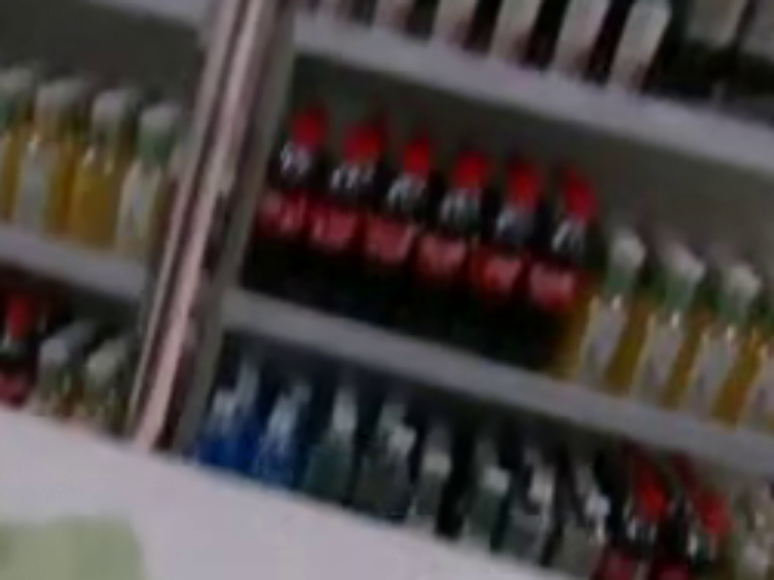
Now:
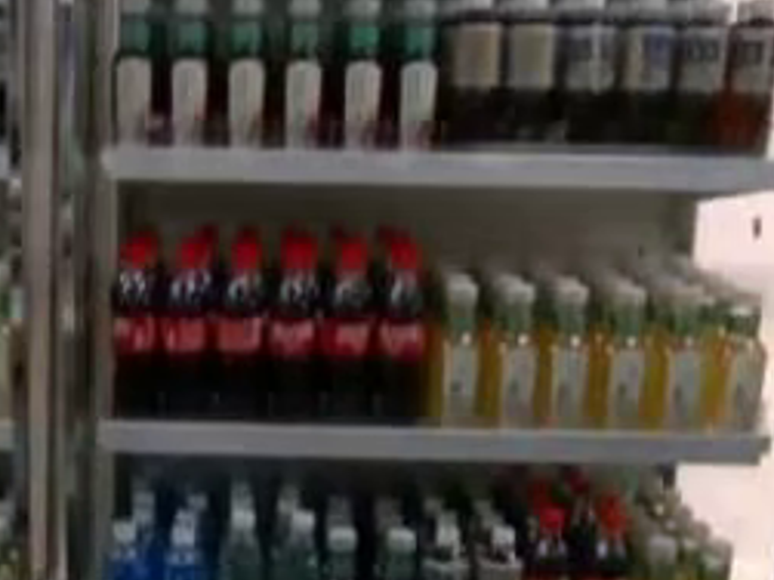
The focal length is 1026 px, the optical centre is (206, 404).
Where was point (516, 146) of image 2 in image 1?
[728, 113]
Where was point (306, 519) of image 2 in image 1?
[406, 438]
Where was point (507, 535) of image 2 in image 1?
[601, 505]
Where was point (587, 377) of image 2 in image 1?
[730, 373]
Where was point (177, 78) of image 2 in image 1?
out of view
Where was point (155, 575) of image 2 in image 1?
[244, 455]
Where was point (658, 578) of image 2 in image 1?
out of view
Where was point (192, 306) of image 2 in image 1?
[348, 199]
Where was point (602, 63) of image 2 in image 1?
out of view
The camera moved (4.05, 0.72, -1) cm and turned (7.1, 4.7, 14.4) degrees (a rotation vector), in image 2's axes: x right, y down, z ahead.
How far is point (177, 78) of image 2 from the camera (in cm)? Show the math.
Match in image 1: out of view, so can't triangulate
Estimated depth: about 130.5 cm
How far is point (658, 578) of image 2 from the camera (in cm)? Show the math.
Match in image 1: out of view, so can't triangulate
Estimated depth: about 136.0 cm
